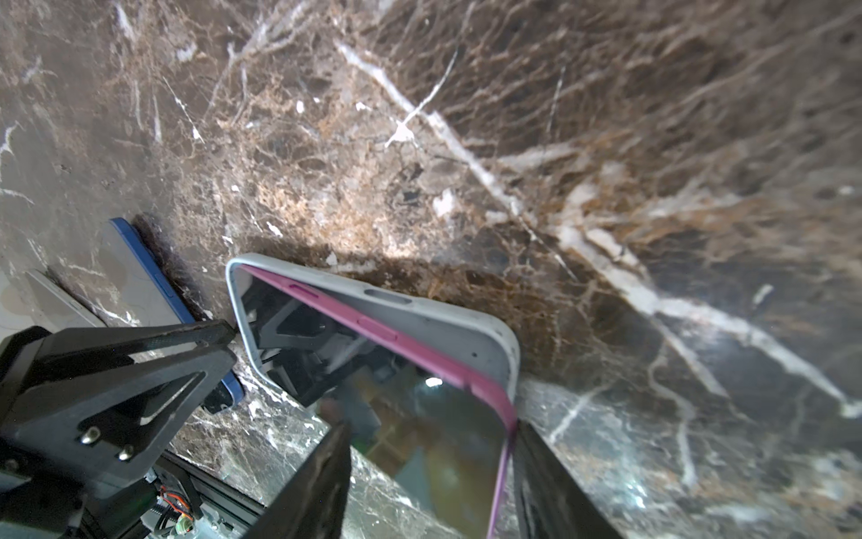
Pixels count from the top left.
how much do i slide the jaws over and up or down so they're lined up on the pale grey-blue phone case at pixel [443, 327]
right 0.6 centimeters, then up 1.9 centimeters
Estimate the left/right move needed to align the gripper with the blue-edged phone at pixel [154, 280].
left 18.4 centimeters
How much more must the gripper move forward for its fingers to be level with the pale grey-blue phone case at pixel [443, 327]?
about 2.8 centimeters
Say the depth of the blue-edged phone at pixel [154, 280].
about 20.3 centimeters
